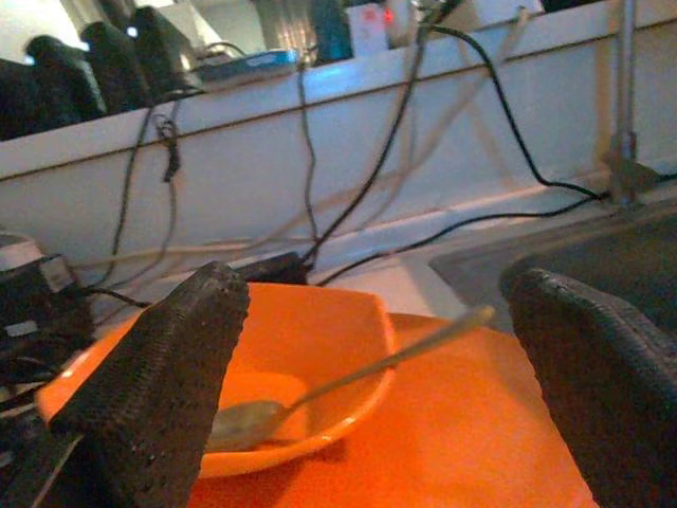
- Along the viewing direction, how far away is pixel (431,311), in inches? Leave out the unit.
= 15.8
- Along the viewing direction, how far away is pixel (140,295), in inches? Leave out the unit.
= 20.9
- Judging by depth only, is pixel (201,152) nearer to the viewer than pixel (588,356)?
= No.
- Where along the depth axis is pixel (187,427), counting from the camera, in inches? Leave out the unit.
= 2.8
